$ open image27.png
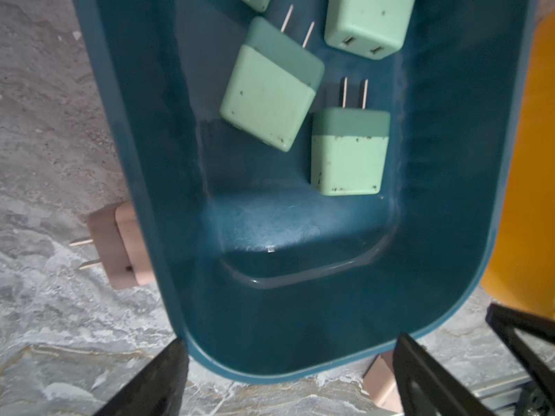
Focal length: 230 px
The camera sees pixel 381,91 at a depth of 6 inches.
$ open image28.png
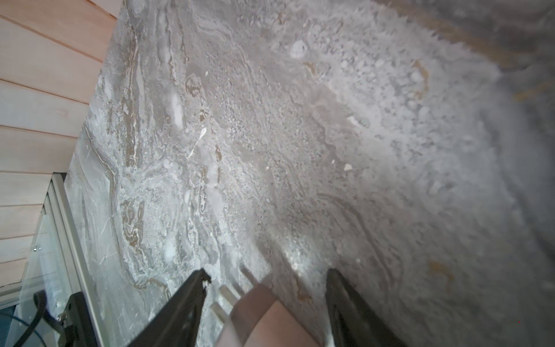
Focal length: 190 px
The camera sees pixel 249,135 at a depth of 5 inches.
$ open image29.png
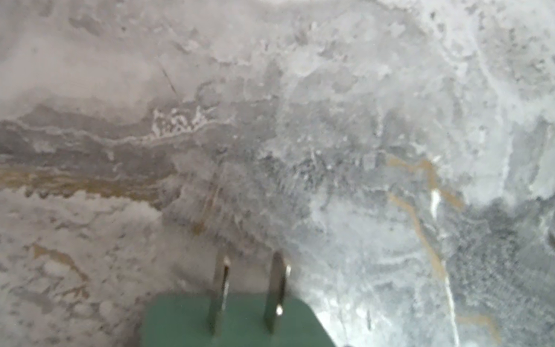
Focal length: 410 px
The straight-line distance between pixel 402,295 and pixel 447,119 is 2 inches.
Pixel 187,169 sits 4 inches from the camera.
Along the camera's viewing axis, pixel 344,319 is 5 inches out.
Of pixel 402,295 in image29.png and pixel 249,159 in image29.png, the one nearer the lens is pixel 249,159 in image29.png.
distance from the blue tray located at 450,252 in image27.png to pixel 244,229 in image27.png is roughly 5 inches
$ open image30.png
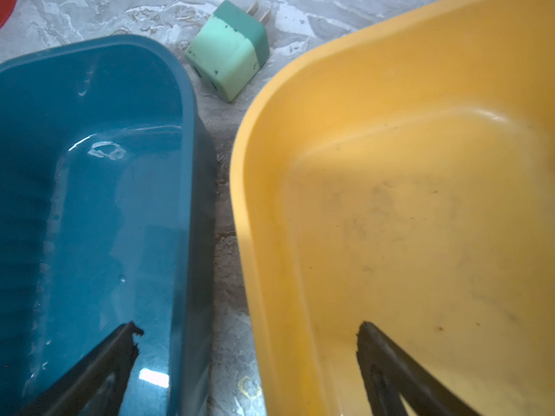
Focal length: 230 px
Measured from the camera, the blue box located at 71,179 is 7 inches away.
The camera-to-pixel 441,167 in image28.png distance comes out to 3 inches.
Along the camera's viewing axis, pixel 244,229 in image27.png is 6 inches out.
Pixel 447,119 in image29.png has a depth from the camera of 4 inches.
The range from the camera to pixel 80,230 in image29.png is 3 inches.
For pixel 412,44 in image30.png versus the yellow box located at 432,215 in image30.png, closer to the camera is pixel 412,44 in image30.png.
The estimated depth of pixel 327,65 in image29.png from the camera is 4 inches.
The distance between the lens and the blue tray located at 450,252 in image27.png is 5 inches.
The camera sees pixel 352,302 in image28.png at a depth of 3 inches.
